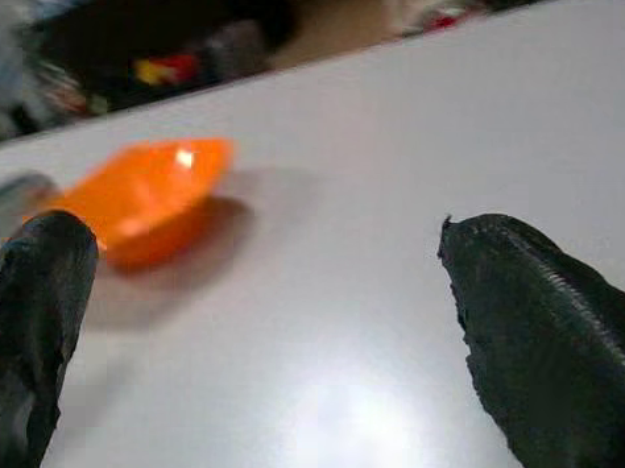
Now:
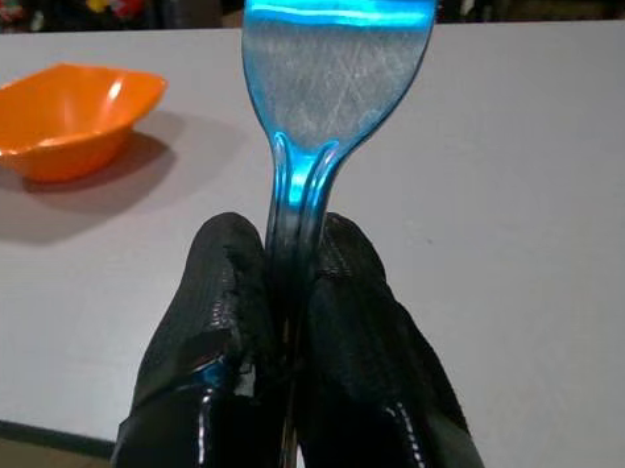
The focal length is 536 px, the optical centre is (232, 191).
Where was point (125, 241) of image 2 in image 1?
[227, 312]
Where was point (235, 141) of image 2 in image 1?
[314, 185]
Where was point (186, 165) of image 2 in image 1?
[270, 220]
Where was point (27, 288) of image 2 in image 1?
[141, 377]
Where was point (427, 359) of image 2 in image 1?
on the gripper
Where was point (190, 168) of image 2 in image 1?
[275, 222]
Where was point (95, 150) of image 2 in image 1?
[179, 225]
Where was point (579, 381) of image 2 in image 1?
out of view
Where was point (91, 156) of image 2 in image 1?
[176, 231]
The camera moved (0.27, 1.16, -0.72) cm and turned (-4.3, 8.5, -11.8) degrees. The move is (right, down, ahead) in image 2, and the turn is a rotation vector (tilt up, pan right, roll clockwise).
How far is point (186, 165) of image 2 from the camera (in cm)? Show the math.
In image 1: (270, 220)
Lens distortion: small
Without the rotation = (270, 220) rotated by (4.3, -8.5, 11.8) degrees = (188, 179)
Disparity in y = 179 - 165 = 14 px
Pixels from centre = 179 - 191 = -12 px
Depth = (focal length * move down - pixels from centre * move ahead) / disparity = (536 * 1.16 - (-12) * (-0.72)) / 14 = (621.76 - 8.64) / 14 = 613.12 / 14 = 43.8 cm
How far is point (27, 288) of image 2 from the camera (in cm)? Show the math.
In image 1: (141, 377)
Lens distortion: small
Without the rotation = (141, 377) rotated by (4.3, -8.5, 11.8) degrees = (27, 309)
Disparity in y = 309 - 288 = 21 px
Pixels from centre = 309 - 191 = 118 px
Depth = (focal length * move down - pixels from centre * move ahead) / disparity = (536 * 1.16 - 118 * (-0.72)) / 21 = (621.76 - (-84.96)) / 21 = 706.72 / 21 = 33.7 cm
